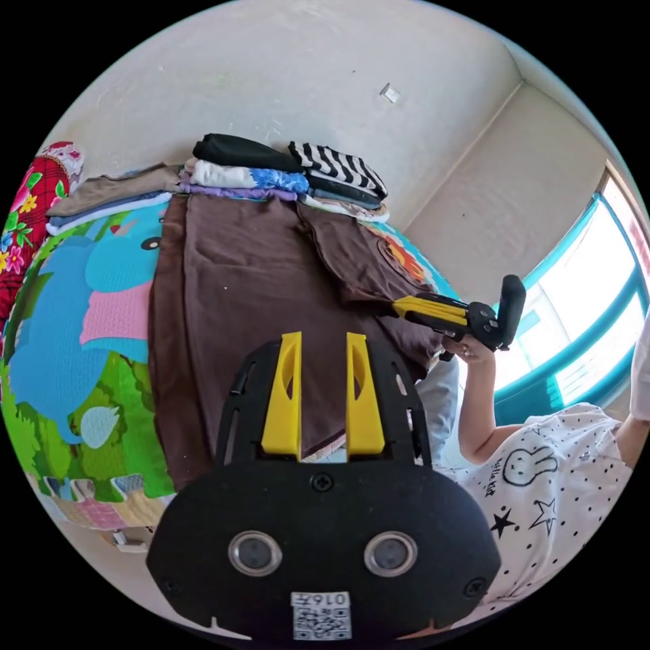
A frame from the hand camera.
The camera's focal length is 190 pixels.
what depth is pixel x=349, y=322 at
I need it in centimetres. 35
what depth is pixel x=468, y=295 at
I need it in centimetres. 147
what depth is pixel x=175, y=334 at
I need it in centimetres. 20
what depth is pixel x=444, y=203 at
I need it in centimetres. 139
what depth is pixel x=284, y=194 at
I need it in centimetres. 55
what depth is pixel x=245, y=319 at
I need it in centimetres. 27
